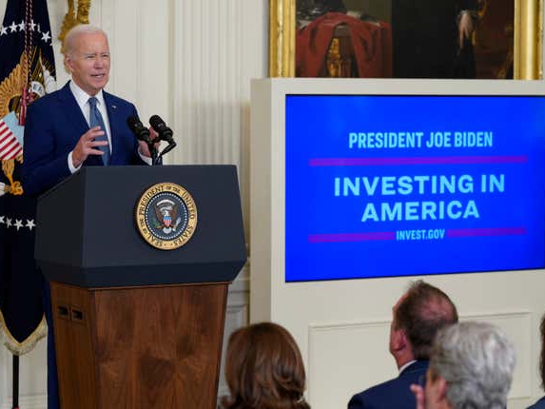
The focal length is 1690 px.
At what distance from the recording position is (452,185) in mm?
10904

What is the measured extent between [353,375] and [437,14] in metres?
2.76

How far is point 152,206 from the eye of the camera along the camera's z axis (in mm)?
6428

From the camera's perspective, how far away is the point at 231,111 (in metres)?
10.9

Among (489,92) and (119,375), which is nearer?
(119,375)

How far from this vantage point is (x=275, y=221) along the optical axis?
10122mm

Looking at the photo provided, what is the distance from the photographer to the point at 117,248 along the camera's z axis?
6.32 m

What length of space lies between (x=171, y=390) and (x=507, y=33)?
20.7 ft

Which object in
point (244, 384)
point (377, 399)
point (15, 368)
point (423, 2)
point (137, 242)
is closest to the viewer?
point (244, 384)

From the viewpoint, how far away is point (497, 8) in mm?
12128

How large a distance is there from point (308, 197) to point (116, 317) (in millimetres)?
4091

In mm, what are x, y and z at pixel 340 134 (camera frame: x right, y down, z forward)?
(422, -430, 10436)

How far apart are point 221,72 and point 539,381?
3.00m

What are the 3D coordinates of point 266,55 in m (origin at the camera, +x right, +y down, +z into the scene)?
(-0.04, -0.98, 11.11)

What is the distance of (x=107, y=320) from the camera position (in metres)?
6.35

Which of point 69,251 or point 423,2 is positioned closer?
point 69,251

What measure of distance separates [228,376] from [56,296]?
7.93ft

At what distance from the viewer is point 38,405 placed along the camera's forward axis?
10.3 meters

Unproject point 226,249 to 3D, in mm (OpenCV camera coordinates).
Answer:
(-178, 177, 6619)

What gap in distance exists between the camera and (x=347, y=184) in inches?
414

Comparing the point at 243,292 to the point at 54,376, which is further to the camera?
the point at 243,292

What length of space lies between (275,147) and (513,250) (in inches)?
81.4

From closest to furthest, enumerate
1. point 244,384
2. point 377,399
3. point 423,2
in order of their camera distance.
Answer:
point 244,384 → point 377,399 → point 423,2
